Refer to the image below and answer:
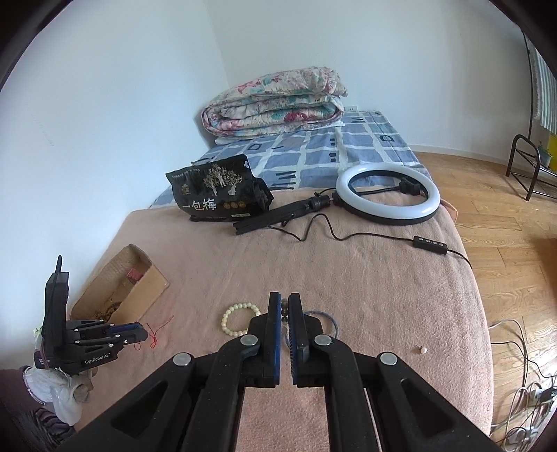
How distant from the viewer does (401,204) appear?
1.314ft

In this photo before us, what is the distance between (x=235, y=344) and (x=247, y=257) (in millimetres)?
332

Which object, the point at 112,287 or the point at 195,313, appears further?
the point at 112,287

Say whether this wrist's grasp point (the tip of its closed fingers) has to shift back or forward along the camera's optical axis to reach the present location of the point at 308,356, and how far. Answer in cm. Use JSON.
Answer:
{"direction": "back", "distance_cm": 5.7}

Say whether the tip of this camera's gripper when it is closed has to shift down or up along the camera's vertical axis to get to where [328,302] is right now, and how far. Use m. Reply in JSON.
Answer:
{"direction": "down", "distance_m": 0.052}

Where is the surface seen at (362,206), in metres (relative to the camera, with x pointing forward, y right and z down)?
(0.393, 0.160, -0.069)

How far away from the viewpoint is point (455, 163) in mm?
1065

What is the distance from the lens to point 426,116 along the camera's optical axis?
1.047 metres

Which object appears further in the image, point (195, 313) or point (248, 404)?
point (195, 313)

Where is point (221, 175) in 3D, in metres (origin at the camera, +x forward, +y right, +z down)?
(0.419, -0.121, -0.137)

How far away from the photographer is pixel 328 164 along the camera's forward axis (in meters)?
0.638

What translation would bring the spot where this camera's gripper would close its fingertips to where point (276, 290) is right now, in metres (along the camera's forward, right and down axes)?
(0.205, -0.007, 0.042)

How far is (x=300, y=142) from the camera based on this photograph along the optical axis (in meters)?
0.838

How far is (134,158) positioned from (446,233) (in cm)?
102.2

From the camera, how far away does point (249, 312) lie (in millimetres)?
314

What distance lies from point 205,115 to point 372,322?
1.149 metres

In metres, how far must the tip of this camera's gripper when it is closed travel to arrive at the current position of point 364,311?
0.193

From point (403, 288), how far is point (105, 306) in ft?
2.059

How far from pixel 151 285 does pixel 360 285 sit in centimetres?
37.2

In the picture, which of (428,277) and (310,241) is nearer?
(428,277)

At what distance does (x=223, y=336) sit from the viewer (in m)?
0.291

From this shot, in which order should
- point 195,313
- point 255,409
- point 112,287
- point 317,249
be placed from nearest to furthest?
point 255,409 → point 195,313 → point 317,249 → point 112,287

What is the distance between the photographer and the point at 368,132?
819 mm

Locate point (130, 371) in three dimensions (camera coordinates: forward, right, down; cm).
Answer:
(25.7, -26.6, 23.2)

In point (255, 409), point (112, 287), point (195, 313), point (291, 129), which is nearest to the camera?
point (255, 409)

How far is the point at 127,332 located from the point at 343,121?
48.36 inches

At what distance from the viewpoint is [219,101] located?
87.9cm
